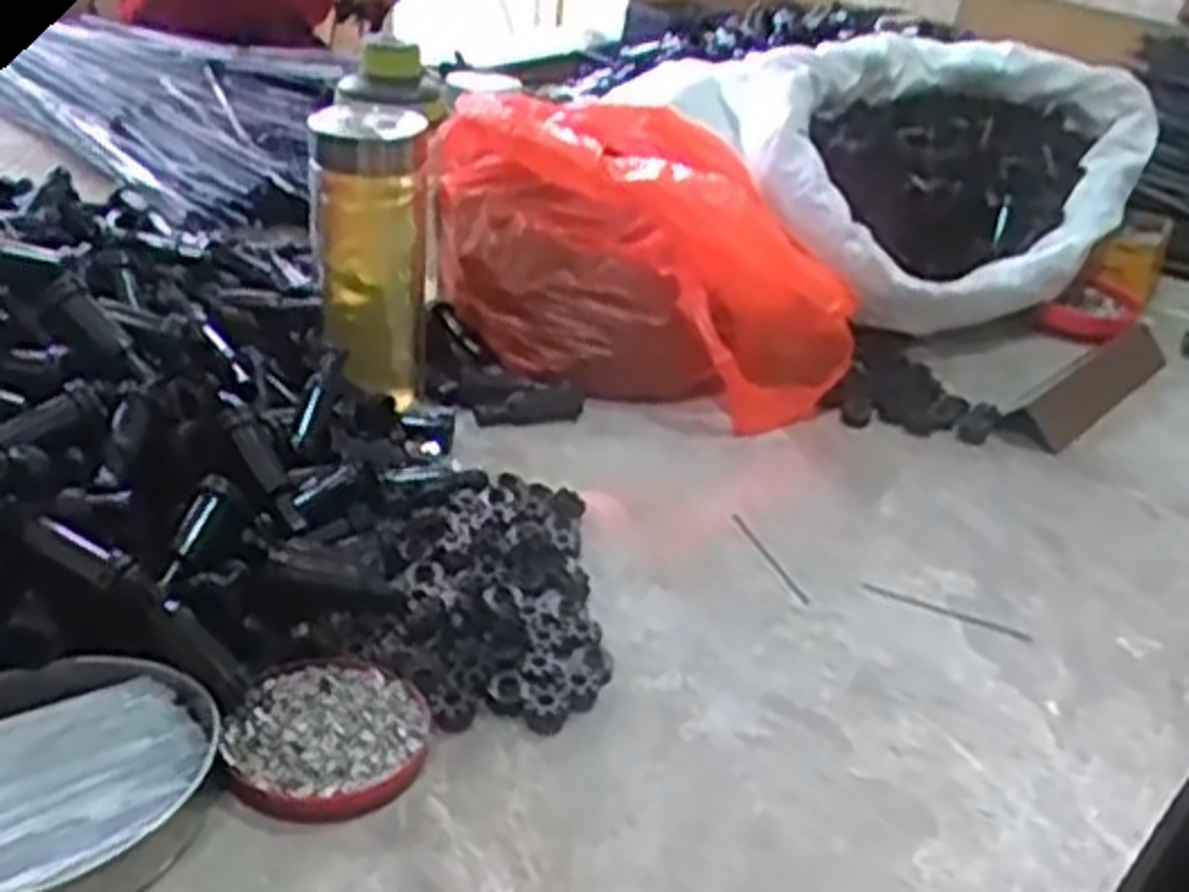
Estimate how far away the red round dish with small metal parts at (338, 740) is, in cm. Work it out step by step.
Edge pixels: (221, 737), (431, 737)
Physical span ≈ 8.5 cm
Span in the image = 431 - 221 = 210 px
Focal length ≈ 1260 px
Distance = focal length · physical span / span in the image = 1260 · 8.5 / 210 = 51.0 cm
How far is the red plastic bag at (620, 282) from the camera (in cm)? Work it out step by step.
Edge pixels: (436, 202), (856, 309)
Physical span ≈ 30.2 cm
Span in the image = √((856 - 436)² + (309 - 202)²) = 433 px
Distance = focal length · physical span / span in the image = 1260 · 30.2 / 433 = 87.9 cm
